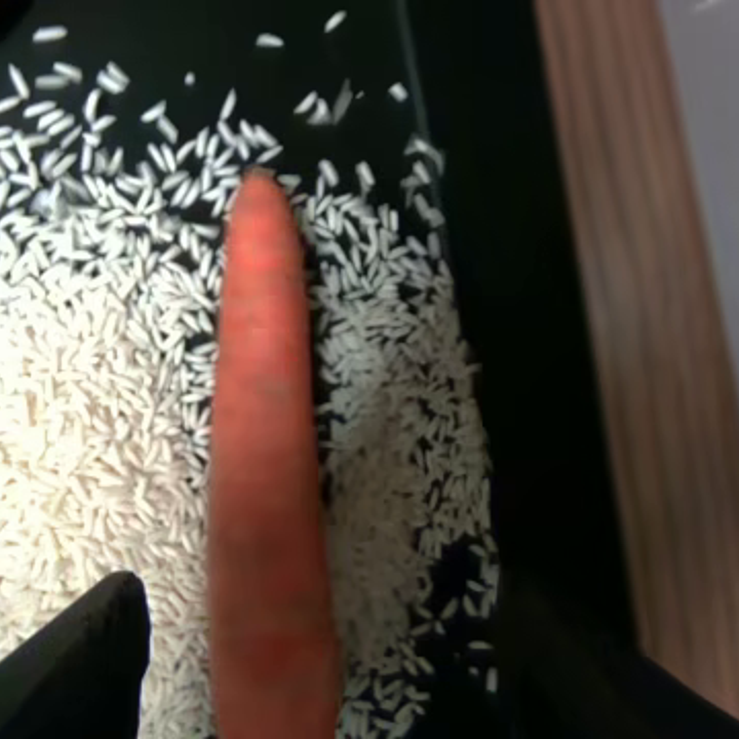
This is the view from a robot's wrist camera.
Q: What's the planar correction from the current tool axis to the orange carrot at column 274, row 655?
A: Left by 0.009 metres, down by 0.042 metres
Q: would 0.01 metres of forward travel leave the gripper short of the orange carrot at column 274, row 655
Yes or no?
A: Yes
